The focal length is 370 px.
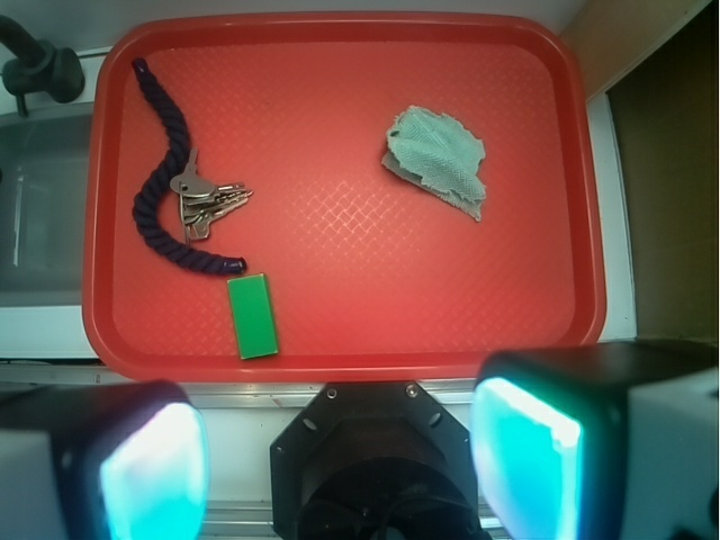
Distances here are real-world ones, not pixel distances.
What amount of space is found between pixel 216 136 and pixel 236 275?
12.3cm

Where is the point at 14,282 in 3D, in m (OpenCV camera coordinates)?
(-0.301, 0.007, 0.316)

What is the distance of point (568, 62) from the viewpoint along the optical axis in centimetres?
32.1

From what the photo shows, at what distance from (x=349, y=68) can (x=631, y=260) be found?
0.32 meters

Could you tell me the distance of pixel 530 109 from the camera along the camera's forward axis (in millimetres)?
328

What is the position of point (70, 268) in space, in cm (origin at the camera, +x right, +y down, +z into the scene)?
(-24.2, -0.6, 31.7)

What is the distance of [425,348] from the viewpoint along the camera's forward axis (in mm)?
306

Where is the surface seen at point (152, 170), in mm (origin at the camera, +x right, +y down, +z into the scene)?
(-162, -90, 311)

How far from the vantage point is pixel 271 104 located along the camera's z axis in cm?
32.2

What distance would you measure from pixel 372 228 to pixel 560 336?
185 mm

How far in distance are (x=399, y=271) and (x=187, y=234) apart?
0.18m

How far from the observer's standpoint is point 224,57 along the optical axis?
12.80 inches

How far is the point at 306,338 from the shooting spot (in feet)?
1.00

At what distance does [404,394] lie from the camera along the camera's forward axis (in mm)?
279

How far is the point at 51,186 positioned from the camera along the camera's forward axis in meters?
0.32

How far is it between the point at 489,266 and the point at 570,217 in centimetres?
8.7

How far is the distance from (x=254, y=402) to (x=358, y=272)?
0.14m

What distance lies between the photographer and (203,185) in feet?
1.00
